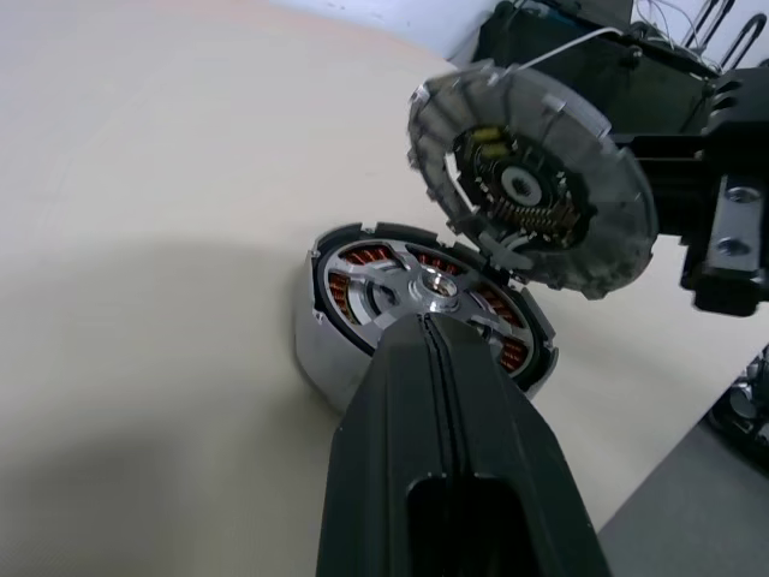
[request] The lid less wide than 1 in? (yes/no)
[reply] No
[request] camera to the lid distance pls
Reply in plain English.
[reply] Maybe 5 in.
